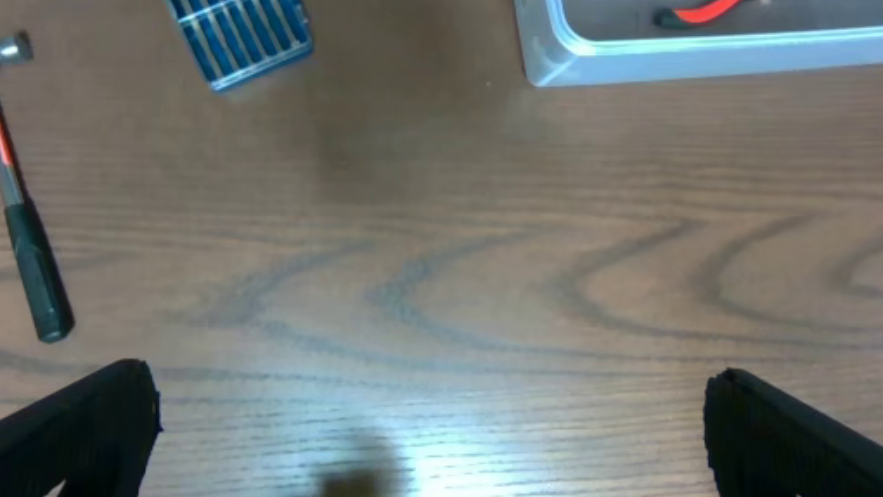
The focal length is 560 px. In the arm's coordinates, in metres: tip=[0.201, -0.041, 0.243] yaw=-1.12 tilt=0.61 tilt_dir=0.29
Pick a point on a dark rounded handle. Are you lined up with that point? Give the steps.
Dark rounded handle: at (54, 322)
Going straight down, the gripper lands at: (384, 309)
Gap right in the picture ≈ -0.187 m
Gap up in the picture ≈ -0.010 m
Picture right, in the arm's axes = (cos(yaw), sin(yaw)) = (cos(-1.12), sin(-1.12)) = (0.436, -0.900)
Picture up, in the arm's axes = (-sin(yaw), cos(yaw)) = (0.900, 0.436)
Move = gap right × picture right + gap up × picture up = -0.187 × (0.436, -0.900) + (-0.010) × (0.900, 0.436) = (-0.091, 0.164) m
Target = tip + move = (0.201, -0.041) + (-0.091, 0.164) = (0.110, 0.123) m
Length of the move = √((-0.091)² + 0.164²) = 0.188 m
Lined up (within 0.02 m)? 0.188 ≥ 0.02, so no
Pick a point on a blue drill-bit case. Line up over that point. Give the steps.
Blue drill-bit case: at (239, 12)
Going straight down, the gripper lands at: (384, 309)
Gap right in the picture ≈ -0.094 m
Gap up in the picture ≈ 0.179 m
Picture right, in the arm's axes = (cos(yaw), sin(yaw)) = (cos(-1.12), sin(-1.12)) = (0.436, -0.900)
Picture up, in the arm's axes = (-sin(yaw), cos(yaw)) = (0.900, 0.436)
Move = gap right × picture right + gap up × picture up = -0.094 × (0.436, -0.900) + 0.179 × (0.900, 0.436) = (0.120, 0.163) m
Target = tip + move = (0.201, -0.041) + (0.120, 0.163) = (0.321, 0.122) m
Length of the move = √(0.120² + 0.163²) = 0.202 m
Already lined up (within 0.02 m)? 0.202 ≥ 0.02, so no
